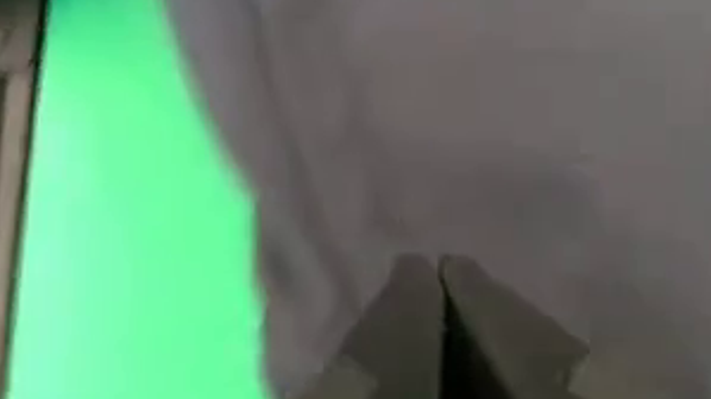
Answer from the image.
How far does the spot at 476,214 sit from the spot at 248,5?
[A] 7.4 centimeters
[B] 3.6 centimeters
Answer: [A] 7.4 centimeters
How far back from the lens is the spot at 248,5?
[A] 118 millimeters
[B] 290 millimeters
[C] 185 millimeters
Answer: [C] 185 millimeters
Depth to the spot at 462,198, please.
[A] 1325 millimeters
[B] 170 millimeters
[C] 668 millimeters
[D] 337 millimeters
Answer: [B] 170 millimeters
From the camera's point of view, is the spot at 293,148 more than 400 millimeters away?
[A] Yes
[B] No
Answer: [B] No
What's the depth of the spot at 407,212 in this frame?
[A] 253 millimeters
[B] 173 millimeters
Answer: [B] 173 millimeters
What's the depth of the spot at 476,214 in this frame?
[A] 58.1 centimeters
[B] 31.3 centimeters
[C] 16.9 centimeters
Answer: [C] 16.9 centimeters
